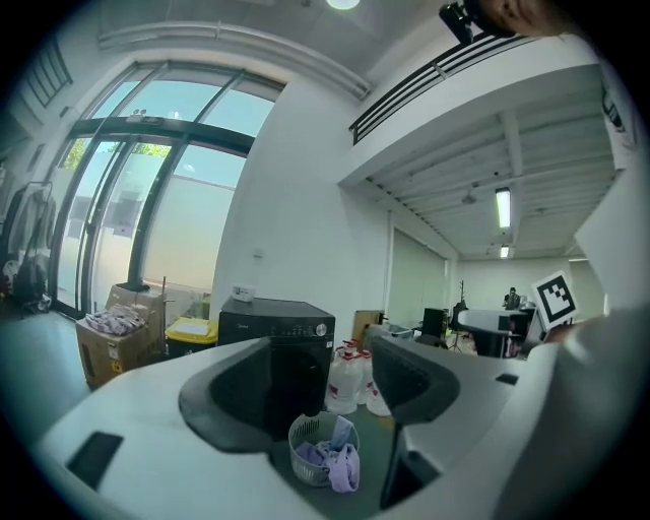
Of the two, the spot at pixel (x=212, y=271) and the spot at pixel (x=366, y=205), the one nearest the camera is the spot at pixel (x=212, y=271).
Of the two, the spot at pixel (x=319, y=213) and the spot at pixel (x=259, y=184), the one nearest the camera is the spot at pixel (x=259, y=184).
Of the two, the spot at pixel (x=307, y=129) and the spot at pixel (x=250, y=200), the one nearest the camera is the spot at pixel (x=250, y=200).
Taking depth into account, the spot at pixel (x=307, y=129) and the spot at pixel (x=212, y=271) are 7.5 feet apart.
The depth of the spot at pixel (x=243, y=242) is 4.6 feet.
